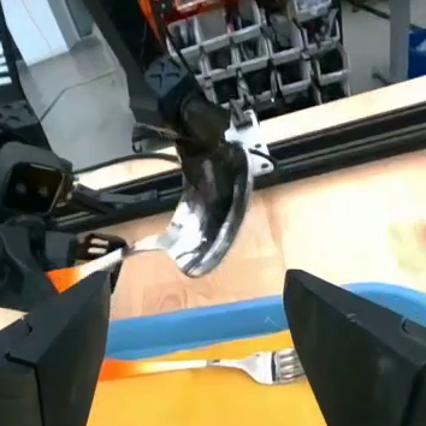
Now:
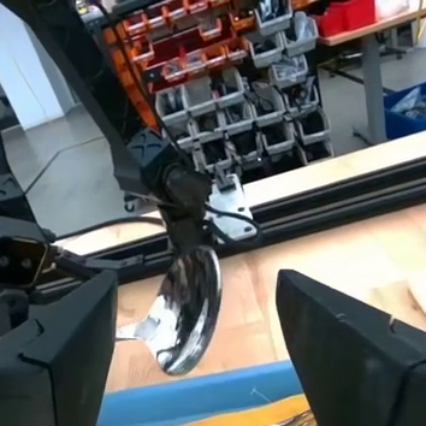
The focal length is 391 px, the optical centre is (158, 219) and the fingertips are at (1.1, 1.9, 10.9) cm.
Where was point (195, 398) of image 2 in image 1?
[209, 325]
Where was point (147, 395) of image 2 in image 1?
[162, 321]
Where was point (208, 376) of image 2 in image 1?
[222, 305]
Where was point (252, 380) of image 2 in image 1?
[265, 310]
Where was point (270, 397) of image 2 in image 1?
[283, 325]
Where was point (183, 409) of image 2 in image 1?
[198, 334]
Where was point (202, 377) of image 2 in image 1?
[216, 306]
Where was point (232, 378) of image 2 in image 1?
[245, 307]
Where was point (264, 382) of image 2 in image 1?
[277, 311]
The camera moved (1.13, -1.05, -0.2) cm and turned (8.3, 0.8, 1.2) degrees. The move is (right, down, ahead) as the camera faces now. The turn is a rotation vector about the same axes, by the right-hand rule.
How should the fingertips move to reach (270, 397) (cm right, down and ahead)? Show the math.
Same point in image 1: (283, 325)
Lens distortion: small
Corrected for the turn = (283, 325) rotated by (-8.3, -0.8, -1.2) degrees = (286, 385)
Disparity in x = 286 - 270 = 16 px
Pixels from centre = 286 - 158 = 128 px
Depth = (focal length * move right - pixels from centre * move ahead) / disparity = (391 * 1.13 - 128 * (-0.2)) / 16 = (441.83 - (-25.6)) / 16 = 467.43 / 16 = 29.2 cm
Right of the camera = (x - centre x) * depth / focal length = (270 - 158) * 29.2 / 391 = 8.4 cm
Down from the camera = (y - centre y) * depth / focal length = (397 - 219) * 29.2 / 391 = 13.3 cm
From the fingertips = (right, down, depth) - fingertips = (8.4, 13.3, 29.2) - (1.1, 1.9, 10.9) = (7.3, 11.4, 18.3) cm
Between the fingers? no
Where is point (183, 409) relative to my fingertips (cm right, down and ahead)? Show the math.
Same point in image 1: (198, 334)
Lens distortion: small
Corrected for the turn = (198, 334) rotated by (-8.3, -0.8, -1.2) degrees = (198, 398)
Disparity in x = 198 - 183 = 15 px
Pixels from centre = 198 - 158 = 40 px
Depth = (focal length * move right - pixels from centre * move ahead) / disparity = (391 * 1.13 - 40 * (-0.2)) / 15 = (441.83 - (-8)) / 15 = 449.83 / 15 = 30.0 cm
Right of the camera = (x - centre x) * depth / focal length = (183 - 158) * 30.0 / 391 = 1.9 cm
Down from the camera = (y - centre y) * depth / focal length = (409 - 219) * 30.0 / 391 = 14.6 cm
From the fingertips = (right, down, depth) - fingertips = (1.9, 14.6, 30.0) - (1.1, 1.9, 10.9) = (0.8, 12.7, 19.1) cm
Between the fingers? no
